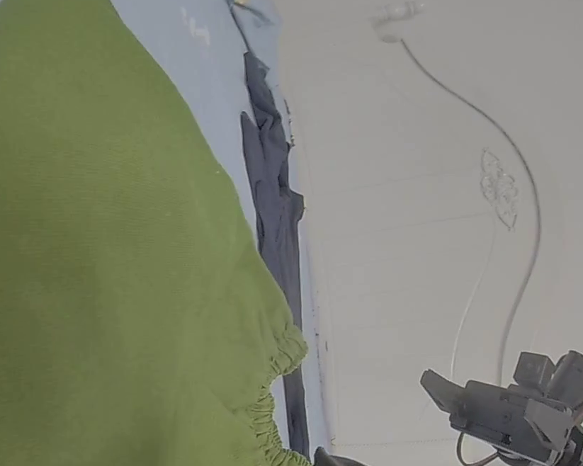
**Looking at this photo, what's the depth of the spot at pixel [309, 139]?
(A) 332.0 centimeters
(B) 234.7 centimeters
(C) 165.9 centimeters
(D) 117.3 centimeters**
(D)

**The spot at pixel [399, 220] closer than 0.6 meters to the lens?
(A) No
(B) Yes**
(A)

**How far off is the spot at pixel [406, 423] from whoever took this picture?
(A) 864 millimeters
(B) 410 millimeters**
(A)

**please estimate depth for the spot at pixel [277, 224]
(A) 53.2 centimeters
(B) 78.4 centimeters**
(A)

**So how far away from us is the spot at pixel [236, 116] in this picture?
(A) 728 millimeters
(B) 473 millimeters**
(B)

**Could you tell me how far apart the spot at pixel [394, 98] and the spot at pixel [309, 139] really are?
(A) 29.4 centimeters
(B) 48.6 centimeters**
(A)

